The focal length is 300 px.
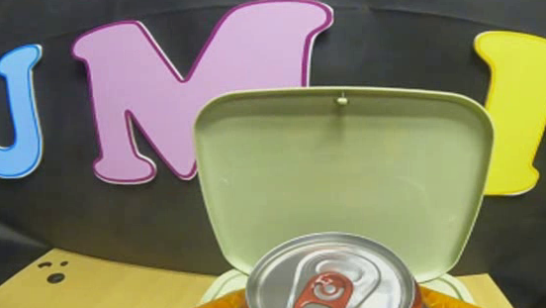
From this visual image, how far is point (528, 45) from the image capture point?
25.0 cm

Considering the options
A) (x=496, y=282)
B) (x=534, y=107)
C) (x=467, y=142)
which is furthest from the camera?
(x=496, y=282)

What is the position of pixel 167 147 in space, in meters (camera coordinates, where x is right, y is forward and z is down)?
(-0.153, 0.410, -0.015)

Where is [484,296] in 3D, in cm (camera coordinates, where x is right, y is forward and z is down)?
(39.4, 39.9, 30.2)

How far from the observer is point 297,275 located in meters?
0.114

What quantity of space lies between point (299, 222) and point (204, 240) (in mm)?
325

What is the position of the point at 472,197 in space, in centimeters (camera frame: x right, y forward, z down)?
(14.1, 17.8, 3.2)

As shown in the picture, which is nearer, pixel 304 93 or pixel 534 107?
pixel 304 93

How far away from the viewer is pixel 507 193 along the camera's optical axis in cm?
35.5

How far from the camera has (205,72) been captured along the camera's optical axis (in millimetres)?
353

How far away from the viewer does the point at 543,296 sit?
1.470ft

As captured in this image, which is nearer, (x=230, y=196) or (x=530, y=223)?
(x=230, y=196)

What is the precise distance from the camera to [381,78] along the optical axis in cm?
32.6

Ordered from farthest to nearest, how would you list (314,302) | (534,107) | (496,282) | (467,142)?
(496,282)
(534,107)
(467,142)
(314,302)

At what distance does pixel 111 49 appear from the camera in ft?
1.130

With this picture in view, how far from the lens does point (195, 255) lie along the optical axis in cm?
51.9

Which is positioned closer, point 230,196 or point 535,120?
point 230,196

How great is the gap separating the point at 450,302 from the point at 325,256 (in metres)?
0.063

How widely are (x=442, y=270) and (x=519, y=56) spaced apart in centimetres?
32.2

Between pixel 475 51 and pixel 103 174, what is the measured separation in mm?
592

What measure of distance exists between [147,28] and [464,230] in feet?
1.422

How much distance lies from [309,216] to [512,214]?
0.400 meters

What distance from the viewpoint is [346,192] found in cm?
20.2
